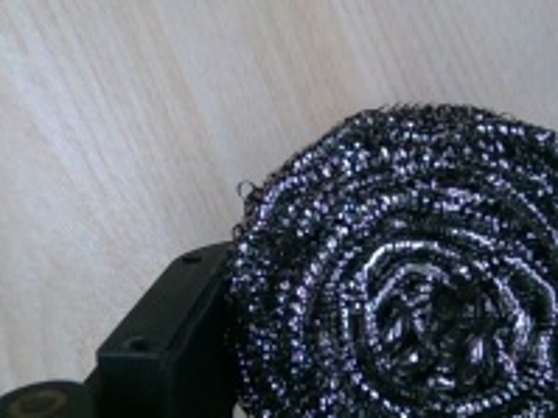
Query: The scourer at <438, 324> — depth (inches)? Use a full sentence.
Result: Looking through the camera, the scourer at <438, 324> is about 2.5 in away.
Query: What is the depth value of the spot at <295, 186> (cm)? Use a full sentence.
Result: Seen from the camera, the spot at <295, 186> lies at a depth of 7.2 cm.
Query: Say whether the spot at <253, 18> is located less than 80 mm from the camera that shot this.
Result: No.
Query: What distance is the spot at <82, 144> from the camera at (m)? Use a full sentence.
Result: The estimated depth of the spot at <82, 144> from the camera is 0.126 m.
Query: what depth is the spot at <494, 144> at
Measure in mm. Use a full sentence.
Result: The spot at <494, 144> is at a depth of 67 mm.
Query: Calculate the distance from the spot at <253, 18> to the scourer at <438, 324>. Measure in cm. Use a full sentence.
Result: As the crow flies, the spot at <253, 18> to the scourer at <438, 324> is 8.4 cm.
